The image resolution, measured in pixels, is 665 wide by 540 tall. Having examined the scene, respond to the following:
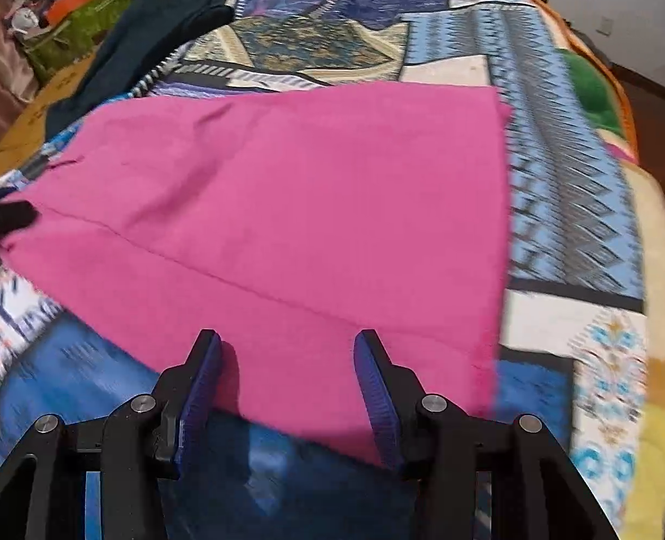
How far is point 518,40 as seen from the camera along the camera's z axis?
26.5cm

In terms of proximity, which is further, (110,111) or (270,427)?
(110,111)

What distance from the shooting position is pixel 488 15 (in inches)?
11.62

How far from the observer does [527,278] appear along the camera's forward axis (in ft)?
0.452

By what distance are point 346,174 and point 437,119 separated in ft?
0.277

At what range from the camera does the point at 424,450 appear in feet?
0.226

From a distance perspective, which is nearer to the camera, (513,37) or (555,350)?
(555,350)

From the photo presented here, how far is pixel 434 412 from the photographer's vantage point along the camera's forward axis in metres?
0.077

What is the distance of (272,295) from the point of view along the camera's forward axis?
134mm

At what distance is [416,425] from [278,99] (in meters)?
0.245

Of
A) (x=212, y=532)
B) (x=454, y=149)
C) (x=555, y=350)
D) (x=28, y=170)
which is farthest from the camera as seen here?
(x=28, y=170)

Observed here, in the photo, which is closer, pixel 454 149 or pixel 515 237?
pixel 515 237

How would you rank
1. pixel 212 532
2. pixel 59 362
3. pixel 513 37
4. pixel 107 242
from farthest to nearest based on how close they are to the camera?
pixel 513 37 > pixel 107 242 > pixel 59 362 > pixel 212 532

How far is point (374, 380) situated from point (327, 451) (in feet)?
0.098

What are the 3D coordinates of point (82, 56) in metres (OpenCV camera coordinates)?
(-1.150, -1.023, 1.022)

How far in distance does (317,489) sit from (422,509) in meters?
0.051

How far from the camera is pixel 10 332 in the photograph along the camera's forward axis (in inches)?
3.73

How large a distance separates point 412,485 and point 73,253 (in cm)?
17.6

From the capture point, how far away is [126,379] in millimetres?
102

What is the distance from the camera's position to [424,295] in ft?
0.439

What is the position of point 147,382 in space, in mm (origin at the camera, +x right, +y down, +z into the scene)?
(-65, 41, 103)

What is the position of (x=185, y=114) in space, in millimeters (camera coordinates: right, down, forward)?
(-108, -118, 216)

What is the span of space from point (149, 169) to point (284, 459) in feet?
0.577
